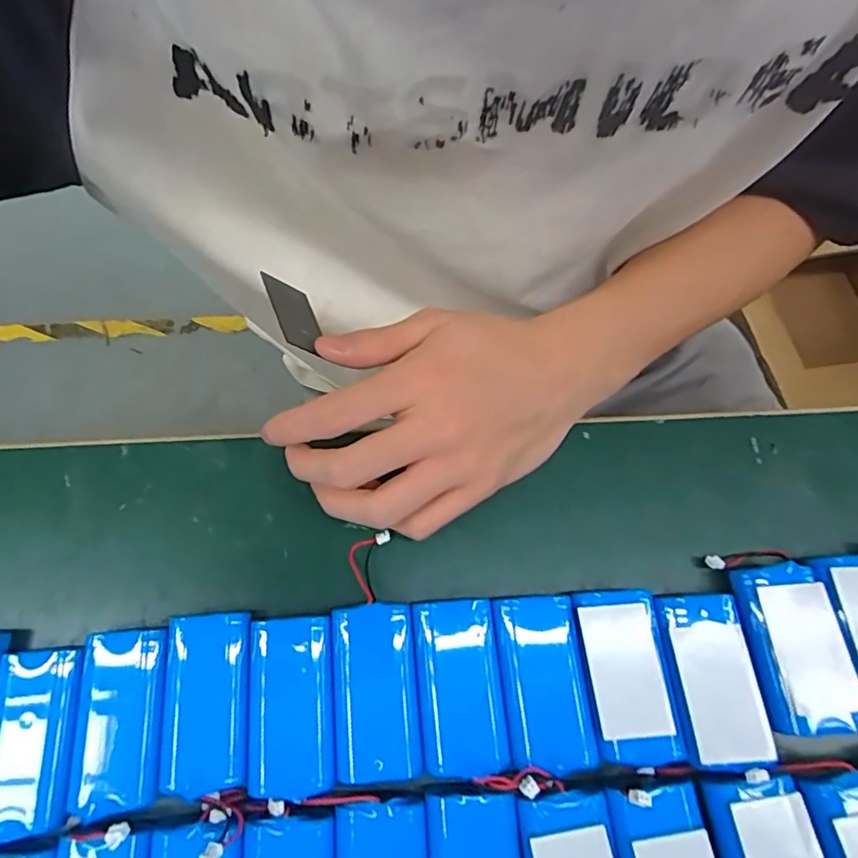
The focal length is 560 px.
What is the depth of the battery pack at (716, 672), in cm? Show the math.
Endpoints: (697, 595), (738, 771)
True span ≈ 7.9 cm
Span in the image = √((738 − 697)² + (771 − 595)²) = 181 px
Depth = focal length × true span ÷ span in the image = 560 × 7.9 ÷ 181 = 24.4 cm
